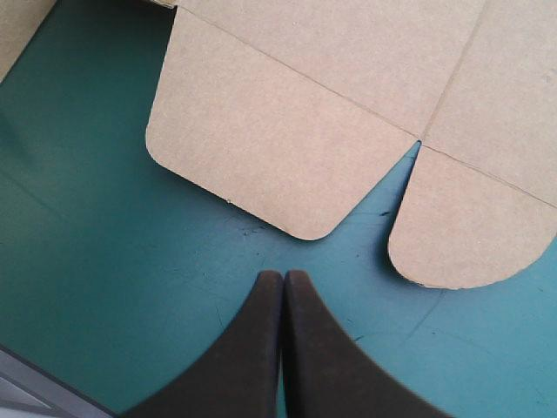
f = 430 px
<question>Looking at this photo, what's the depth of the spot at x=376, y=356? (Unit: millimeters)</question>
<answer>Maybe 260 millimeters.</answer>
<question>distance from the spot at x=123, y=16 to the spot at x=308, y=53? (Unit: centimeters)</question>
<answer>roughly 13.6 centimeters</answer>
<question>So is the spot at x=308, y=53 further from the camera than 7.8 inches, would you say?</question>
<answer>Yep.</answer>
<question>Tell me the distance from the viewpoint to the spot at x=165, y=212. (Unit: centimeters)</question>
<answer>Approximately 28.0 centimeters.</answer>
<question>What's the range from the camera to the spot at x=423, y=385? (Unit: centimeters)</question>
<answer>Its depth is about 25.7 centimeters.</answer>
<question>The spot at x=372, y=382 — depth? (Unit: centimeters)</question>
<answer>Its depth is about 6.9 centimeters.</answer>
